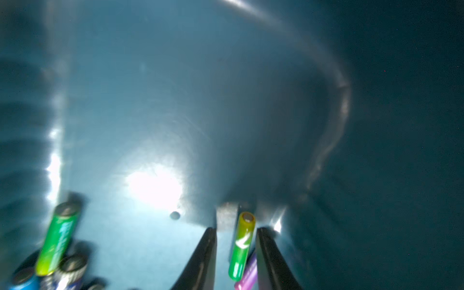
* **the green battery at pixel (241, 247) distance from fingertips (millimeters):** 9
